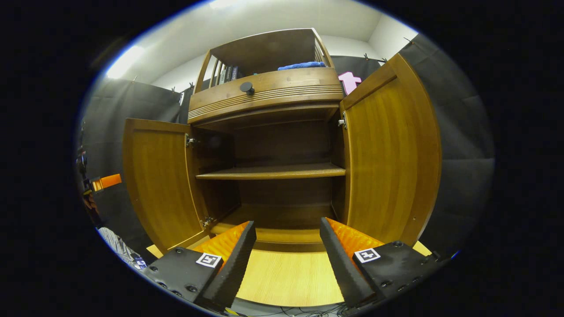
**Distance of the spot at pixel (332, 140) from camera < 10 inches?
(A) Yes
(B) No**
(B) No

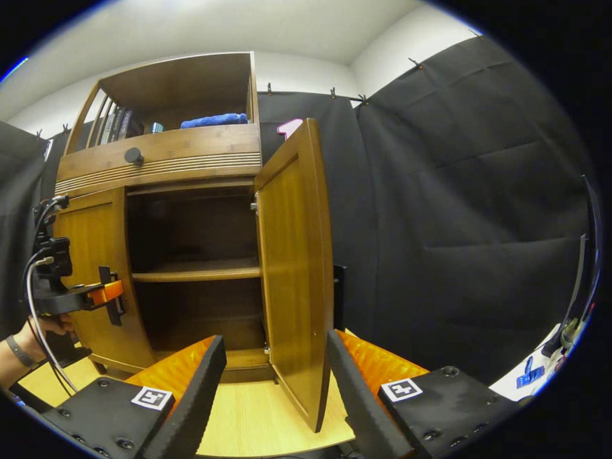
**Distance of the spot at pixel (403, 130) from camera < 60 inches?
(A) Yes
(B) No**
(A) Yes

